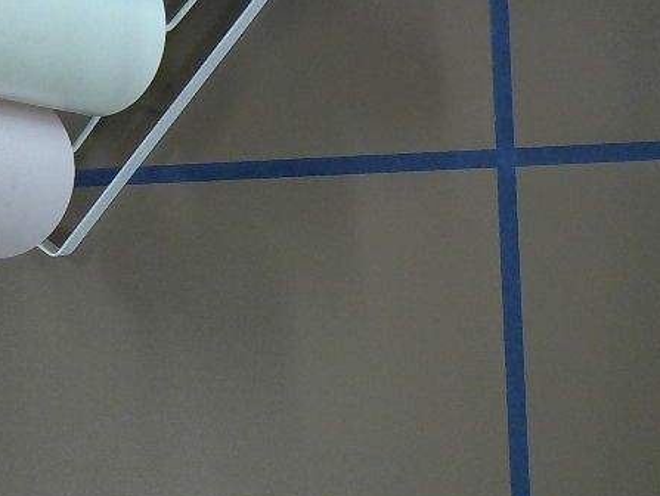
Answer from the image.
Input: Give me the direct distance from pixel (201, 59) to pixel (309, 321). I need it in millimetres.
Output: 154 millimetres
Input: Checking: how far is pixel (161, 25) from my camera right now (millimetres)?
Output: 287 millimetres
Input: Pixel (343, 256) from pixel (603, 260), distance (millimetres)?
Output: 137 millimetres
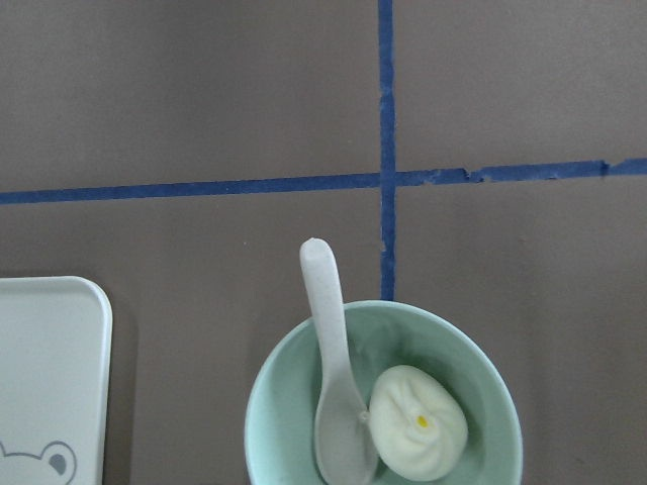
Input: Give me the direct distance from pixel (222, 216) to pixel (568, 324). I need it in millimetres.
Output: 231 millimetres
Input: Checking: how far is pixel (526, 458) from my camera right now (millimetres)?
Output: 264 millimetres
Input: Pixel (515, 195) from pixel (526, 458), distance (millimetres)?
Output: 153 millimetres
